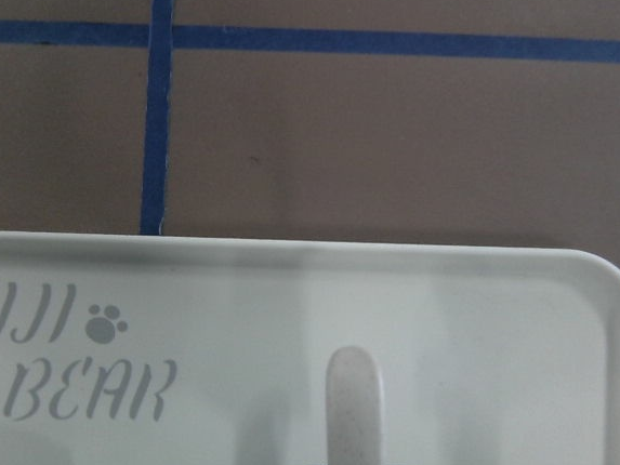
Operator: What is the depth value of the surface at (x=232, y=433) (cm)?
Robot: 20
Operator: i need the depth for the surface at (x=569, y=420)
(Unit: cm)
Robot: 20
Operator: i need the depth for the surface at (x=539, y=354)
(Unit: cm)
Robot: 20
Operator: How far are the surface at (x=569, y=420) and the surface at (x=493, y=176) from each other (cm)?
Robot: 10
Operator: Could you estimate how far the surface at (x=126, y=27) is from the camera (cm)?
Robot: 21
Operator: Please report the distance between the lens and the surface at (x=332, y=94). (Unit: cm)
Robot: 21
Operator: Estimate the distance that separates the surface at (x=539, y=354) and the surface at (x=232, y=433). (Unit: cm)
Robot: 13
